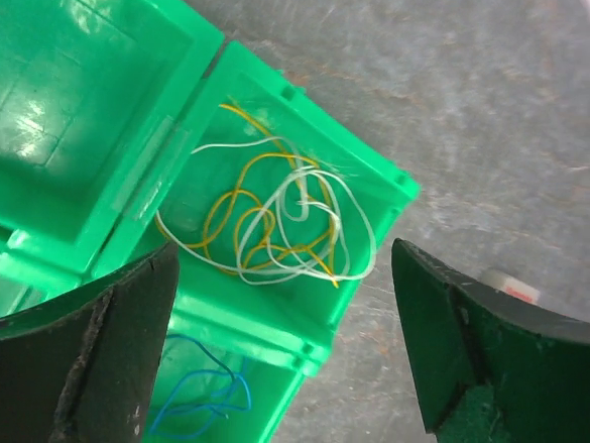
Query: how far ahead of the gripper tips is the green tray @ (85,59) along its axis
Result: Roughly 5 in.
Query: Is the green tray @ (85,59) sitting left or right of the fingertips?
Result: Left.
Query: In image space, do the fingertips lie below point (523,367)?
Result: No.
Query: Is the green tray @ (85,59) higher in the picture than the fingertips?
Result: Yes.
